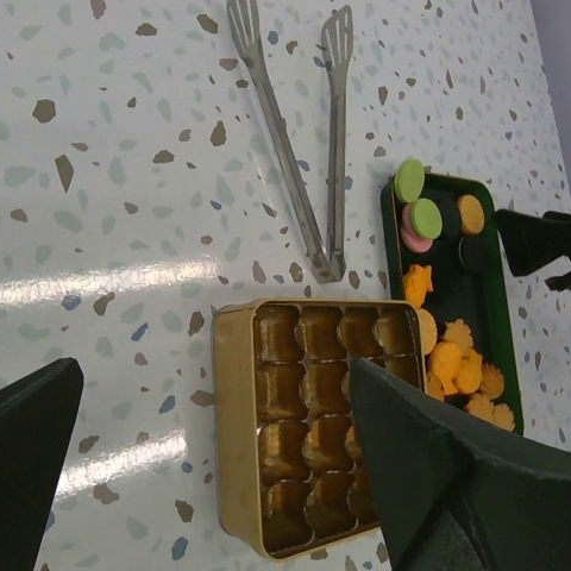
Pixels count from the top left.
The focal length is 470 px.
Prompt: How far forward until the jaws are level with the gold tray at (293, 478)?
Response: Roughly 4.1 cm.

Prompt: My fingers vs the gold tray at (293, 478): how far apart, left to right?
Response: 4.9 cm to the right, roughly.

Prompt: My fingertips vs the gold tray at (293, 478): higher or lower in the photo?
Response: In the photo, the fingertips appear higher than the gold tray at (293, 478).

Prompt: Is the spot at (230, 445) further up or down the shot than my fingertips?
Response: In the shot, the spot at (230, 445) appears further down.

